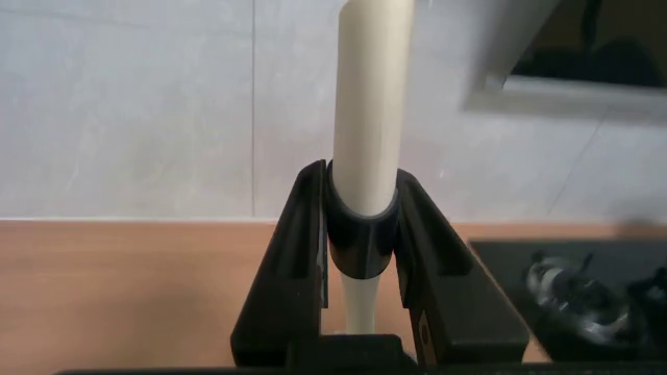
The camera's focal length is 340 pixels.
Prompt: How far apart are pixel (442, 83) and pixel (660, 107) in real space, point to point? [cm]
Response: About 50.0 cm

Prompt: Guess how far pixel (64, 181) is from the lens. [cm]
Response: About 66.8 cm

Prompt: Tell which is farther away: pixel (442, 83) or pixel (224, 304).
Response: Pixel (442, 83)

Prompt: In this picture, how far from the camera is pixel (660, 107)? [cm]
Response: About 72.9 cm

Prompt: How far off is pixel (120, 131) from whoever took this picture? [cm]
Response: About 62.7 cm

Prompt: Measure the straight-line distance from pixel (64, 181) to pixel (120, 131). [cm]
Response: About 17.1 cm

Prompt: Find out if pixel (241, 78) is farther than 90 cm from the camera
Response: No

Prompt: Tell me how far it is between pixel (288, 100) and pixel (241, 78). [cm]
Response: About 9.1 cm

